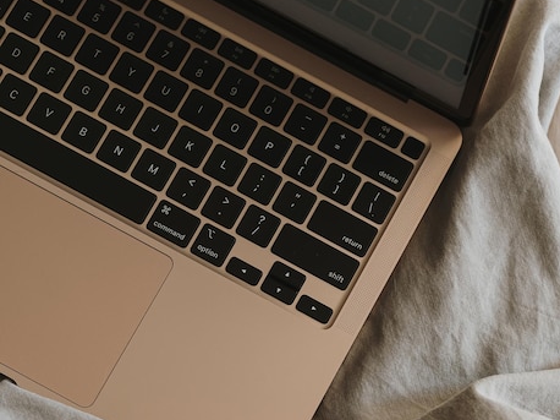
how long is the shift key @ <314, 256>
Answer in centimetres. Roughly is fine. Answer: ~4 cm
